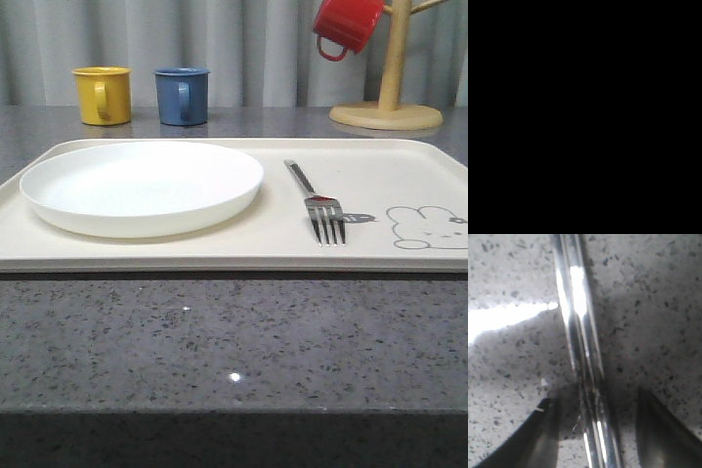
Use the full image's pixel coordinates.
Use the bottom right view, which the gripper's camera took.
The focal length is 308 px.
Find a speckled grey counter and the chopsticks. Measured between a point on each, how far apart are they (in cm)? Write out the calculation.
Speckled grey counter: at (477, 262), depth ≈ 10.7 cm
Chopsticks: at (584, 350), depth ≈ 11.7 cm
Difference in the image plane ≈ 4.7 cm
Depth difference = 11.7 − 10.7 = 1.0 cm
Total distance = √(difference in the image plane² + depth difference²) = √(4.7² + 1.0²) = 4.8 cm
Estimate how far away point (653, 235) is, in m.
0.10
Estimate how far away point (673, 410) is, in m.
0.13
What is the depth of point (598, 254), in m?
0.11
